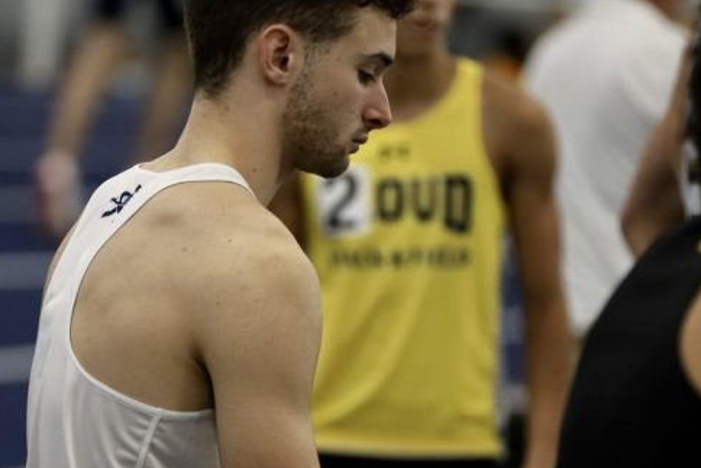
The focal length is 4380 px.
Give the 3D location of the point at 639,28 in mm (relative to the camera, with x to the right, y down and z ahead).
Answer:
(807, -574, 12241)

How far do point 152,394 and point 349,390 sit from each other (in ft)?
13.6

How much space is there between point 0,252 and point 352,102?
1648 centimetres

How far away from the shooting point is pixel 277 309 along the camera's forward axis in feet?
17.6

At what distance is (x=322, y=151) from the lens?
5.97 metres

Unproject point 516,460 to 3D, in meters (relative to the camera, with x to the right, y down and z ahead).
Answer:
(0.48, 0.66, 12.74)

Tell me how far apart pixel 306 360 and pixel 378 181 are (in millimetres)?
4350

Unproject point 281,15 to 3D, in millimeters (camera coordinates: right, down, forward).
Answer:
(-93, -295, 5899)

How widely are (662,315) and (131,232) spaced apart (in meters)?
0.83

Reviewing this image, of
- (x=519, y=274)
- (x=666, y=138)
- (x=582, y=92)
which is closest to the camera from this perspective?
(x=666, y=138)

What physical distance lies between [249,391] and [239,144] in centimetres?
65

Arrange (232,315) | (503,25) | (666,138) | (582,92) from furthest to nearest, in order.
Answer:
(503,25) > (582,92) > (666,138) > (232,315)

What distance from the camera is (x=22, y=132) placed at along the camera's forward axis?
2795 cm

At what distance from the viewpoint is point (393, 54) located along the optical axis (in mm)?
6152

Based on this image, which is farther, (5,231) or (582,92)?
(5,231)

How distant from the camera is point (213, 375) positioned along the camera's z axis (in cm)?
536

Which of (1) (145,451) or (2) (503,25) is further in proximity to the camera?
(2) (503,25)

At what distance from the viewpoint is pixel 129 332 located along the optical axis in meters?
5.46

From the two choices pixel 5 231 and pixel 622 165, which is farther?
pixel 5 231

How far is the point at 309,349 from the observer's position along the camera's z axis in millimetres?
5404

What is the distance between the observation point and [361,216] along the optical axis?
9.69 m

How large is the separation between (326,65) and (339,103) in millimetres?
67

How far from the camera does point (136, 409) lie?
545 centimetres
